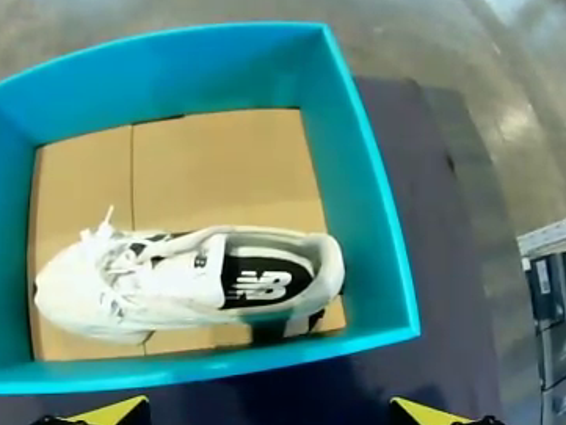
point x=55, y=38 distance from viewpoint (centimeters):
144.8
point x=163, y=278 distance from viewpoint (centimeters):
22.2
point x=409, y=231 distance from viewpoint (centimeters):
38.5
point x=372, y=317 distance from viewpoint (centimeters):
26.6
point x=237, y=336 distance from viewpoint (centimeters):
31.2
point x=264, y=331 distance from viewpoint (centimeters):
31.6
